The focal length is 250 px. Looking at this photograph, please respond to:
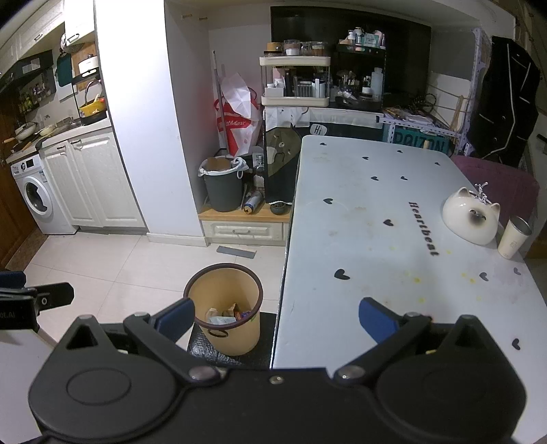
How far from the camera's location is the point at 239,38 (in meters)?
1.172

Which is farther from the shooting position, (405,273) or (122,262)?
(122,262)

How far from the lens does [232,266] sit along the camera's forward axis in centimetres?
83.1

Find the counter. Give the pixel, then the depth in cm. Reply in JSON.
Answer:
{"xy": [393, 239], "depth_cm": 56.1}

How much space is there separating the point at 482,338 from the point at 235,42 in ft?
5.559

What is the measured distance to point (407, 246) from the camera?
543 mm

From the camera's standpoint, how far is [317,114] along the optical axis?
3.655ft

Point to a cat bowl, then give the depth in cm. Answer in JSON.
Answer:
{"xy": [470, 217], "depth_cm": 51.8}

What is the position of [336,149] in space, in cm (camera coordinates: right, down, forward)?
(22.8, -34.9, 95.3)

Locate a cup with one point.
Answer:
(513, 237)

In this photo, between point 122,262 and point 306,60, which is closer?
point 306,60

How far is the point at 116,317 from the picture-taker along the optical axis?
1205 mm

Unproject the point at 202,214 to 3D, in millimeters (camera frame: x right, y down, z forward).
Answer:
(-464, -139, 1486)

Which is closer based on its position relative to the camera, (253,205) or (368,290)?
(368,290)

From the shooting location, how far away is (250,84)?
1.356 meters

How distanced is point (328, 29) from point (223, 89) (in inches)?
26.97

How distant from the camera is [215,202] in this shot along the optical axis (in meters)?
1.449

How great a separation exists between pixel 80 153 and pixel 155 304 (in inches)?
43.65

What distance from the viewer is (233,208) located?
1.485m

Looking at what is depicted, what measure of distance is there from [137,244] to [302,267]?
1564 mm
